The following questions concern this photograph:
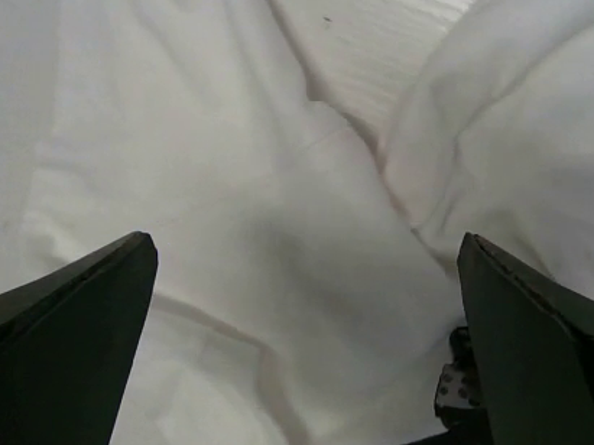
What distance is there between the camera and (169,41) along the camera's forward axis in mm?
221

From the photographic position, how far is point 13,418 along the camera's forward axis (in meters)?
0.088

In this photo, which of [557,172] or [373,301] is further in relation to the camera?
[373,301]

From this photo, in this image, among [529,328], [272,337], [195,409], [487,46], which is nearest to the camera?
[529,328]

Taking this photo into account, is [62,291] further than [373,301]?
No

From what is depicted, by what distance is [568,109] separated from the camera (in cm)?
17.7

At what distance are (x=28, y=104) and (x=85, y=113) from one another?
31 millimetres

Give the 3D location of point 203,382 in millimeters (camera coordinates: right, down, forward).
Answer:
(-42, 71, 261)

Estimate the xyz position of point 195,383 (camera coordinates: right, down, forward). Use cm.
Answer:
(-4.5, 7.2, 26.2)

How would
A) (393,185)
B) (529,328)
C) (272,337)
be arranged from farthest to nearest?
1. (272,337)
2. (393,185)
3. (529,328)

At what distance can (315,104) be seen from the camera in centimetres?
20.7

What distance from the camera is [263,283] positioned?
235 millimetres

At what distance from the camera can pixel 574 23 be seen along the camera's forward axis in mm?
169

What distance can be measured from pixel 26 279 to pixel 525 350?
0.822 ft

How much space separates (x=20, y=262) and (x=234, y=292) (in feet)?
0.378

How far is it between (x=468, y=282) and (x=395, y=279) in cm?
7.5

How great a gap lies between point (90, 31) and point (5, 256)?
123 millimetres

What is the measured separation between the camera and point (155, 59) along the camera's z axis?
0.226 metres

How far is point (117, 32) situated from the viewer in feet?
0.750

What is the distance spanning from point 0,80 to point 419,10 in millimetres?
189

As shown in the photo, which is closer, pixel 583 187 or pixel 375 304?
pixel 583 187

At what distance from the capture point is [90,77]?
239mm

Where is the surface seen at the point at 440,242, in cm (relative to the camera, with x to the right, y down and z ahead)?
(5.2, 0.7, 20.4)
